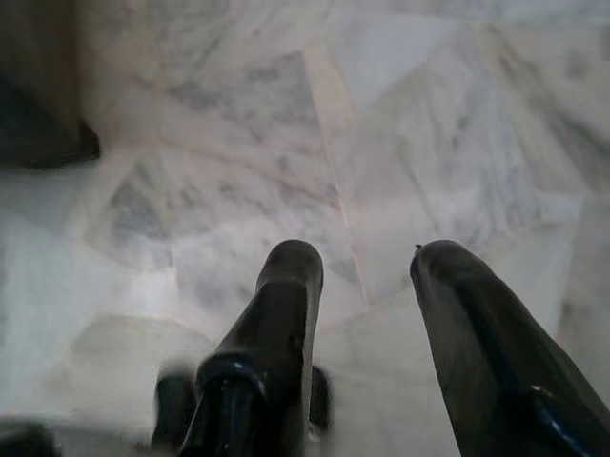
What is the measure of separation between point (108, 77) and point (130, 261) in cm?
42.7

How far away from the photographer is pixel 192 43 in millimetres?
825

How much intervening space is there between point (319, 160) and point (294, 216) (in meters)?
0.112

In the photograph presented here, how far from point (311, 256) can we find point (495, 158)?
2.219 ft

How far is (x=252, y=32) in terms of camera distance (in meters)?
0.799

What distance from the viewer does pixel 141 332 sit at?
0.677 m

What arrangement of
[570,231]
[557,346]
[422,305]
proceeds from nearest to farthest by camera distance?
[557,346] < [422,305] < [570,231]

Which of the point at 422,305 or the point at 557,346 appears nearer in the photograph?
the point at 557,346

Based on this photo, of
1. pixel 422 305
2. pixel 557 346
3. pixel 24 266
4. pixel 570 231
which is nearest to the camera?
pixel 557 346

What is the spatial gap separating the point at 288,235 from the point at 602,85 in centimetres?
68.2

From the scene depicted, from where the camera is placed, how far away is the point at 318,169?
69.6 centimetres

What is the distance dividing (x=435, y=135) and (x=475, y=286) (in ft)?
2.196

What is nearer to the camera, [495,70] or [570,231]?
[570,231]

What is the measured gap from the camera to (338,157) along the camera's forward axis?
0.696 meters

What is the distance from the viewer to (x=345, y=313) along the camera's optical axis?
646mm

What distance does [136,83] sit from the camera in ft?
2.716

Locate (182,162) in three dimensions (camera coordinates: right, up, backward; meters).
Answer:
(-0.232, 0.119, -0.742)

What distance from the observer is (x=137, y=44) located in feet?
2.777

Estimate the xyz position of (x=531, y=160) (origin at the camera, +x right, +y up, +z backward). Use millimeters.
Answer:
(398, 111, -670)

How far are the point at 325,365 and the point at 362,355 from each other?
0.063 m

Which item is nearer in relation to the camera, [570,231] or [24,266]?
[570,231]

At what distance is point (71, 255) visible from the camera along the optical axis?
2.389 feet

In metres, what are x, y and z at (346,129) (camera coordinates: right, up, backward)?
(0.079, 0.172, -0.706)
